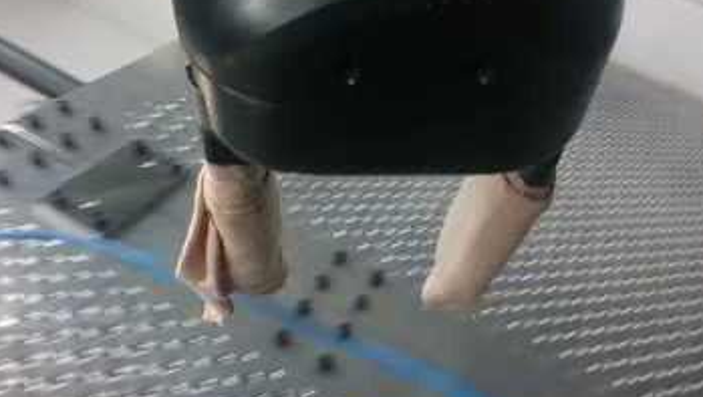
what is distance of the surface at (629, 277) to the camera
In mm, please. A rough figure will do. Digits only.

530

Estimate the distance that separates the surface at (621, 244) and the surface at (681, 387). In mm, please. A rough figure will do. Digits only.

155

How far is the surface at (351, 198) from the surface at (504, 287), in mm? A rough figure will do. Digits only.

138

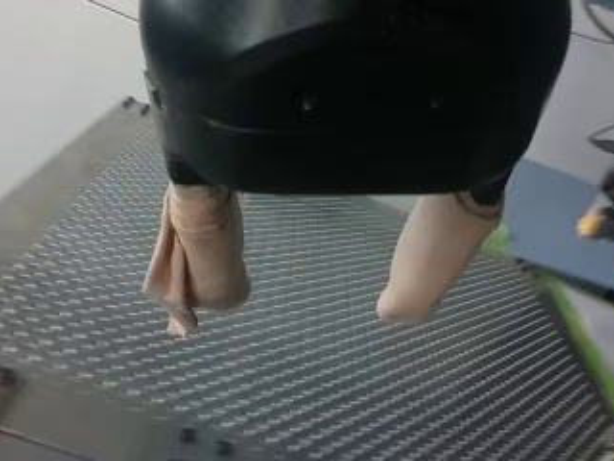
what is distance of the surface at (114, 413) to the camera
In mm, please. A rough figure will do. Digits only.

430

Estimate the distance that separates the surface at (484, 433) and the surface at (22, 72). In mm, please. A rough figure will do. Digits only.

1347

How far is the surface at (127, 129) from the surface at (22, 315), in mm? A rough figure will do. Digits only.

468

